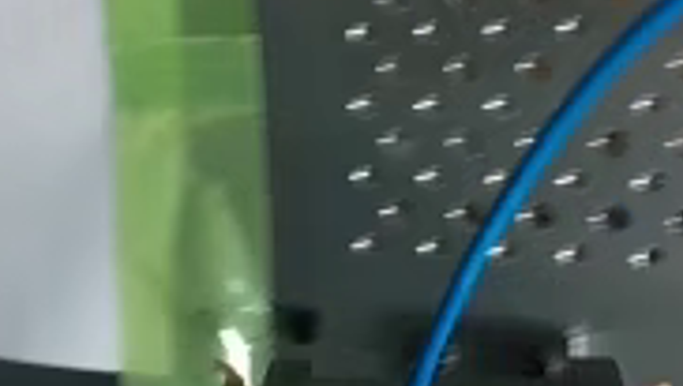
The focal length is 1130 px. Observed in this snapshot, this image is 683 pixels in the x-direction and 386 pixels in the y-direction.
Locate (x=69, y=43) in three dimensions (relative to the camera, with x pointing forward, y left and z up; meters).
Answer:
(0.357, 0.082, 0.045)

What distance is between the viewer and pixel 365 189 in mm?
321

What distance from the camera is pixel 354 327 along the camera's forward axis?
32.5cm

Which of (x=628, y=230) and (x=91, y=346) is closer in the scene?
(x=628, y=230)

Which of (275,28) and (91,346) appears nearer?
(275,28)

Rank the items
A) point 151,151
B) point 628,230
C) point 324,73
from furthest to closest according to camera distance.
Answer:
1. point 151,151
2. point 324,73
3. point 628,230

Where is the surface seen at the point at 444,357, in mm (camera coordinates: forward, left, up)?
(317, -29, -47)

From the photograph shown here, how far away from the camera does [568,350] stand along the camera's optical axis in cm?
29.8

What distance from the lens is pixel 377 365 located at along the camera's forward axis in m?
0.32

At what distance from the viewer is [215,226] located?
33.8cm

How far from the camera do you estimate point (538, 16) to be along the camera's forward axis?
0.30 metres

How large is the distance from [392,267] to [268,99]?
6.1 centimetres

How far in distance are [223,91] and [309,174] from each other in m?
0.04

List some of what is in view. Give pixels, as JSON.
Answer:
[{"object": "blue cable", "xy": [598, 69]}]

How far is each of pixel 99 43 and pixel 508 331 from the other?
15.1cm

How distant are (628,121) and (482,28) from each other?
4.7 cm

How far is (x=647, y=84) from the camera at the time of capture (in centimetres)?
29.0

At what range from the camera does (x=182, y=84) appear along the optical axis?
34.1 centimetres
